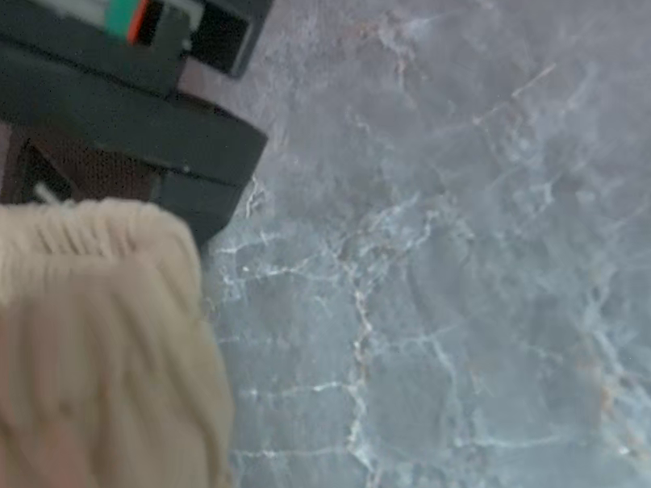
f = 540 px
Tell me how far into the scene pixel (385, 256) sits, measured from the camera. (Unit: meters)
0.119m
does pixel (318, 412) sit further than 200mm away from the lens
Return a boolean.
false
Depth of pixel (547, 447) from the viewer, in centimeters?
10.2cm
